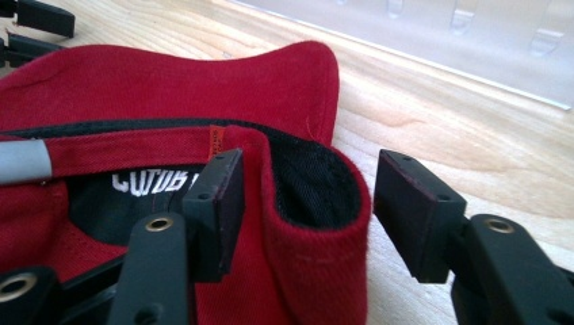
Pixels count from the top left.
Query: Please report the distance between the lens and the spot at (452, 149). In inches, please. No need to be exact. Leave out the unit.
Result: 6
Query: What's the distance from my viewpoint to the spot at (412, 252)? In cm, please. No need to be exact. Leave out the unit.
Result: 8
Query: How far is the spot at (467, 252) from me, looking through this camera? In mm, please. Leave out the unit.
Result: 66
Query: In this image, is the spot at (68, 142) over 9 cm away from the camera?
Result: Yes
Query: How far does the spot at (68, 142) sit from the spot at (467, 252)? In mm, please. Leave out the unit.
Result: 159
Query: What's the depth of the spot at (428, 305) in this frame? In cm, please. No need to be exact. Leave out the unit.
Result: 12
